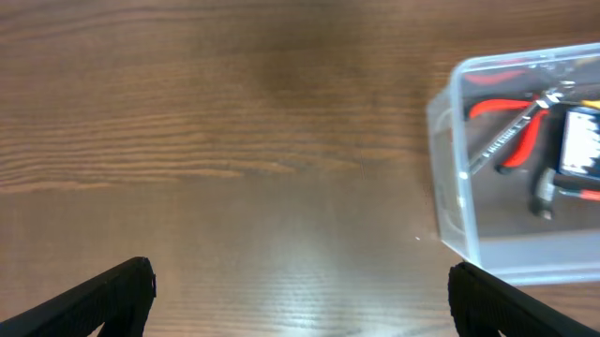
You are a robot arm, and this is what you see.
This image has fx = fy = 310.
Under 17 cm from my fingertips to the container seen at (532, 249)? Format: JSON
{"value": false}
